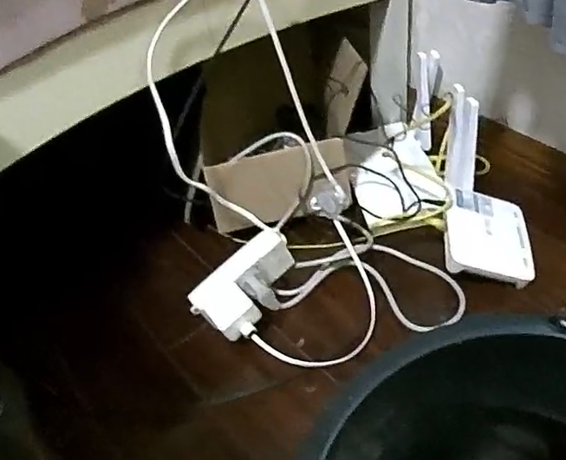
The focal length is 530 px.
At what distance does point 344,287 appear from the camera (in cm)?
64.7

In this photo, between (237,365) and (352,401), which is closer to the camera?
(352,401)

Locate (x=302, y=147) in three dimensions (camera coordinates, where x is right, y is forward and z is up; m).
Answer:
(0.023, 0.706, 0.110)

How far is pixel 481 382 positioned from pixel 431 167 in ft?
1.679

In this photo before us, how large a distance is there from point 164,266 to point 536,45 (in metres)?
0.593

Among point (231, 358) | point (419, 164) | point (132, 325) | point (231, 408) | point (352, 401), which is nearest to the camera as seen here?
point (352, 401)

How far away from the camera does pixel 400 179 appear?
75.0cm

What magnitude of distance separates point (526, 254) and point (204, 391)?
0.424 meters

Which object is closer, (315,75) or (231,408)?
(231,408)

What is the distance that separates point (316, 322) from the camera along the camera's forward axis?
614mm

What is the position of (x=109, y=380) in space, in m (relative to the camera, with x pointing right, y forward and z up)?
(-0.218, 0.607, -0.169)

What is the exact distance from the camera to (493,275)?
0.591 m

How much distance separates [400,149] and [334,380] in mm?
408

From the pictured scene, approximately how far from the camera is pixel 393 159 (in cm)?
78.5

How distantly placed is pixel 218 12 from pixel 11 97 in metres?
0.248

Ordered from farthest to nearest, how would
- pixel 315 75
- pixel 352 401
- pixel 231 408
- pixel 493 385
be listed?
pixel 315 75, pixel 231 408, pixel 493 385, pixel 352 401

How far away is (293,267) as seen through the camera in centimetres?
68.2

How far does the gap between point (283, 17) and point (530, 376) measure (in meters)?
0.550

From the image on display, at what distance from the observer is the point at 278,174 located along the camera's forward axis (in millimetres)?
710

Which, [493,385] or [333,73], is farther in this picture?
[333,73]

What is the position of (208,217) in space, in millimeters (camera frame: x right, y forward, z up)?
(-113, 803, 21)

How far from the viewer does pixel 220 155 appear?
0.832m

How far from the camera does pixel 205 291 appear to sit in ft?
2.036
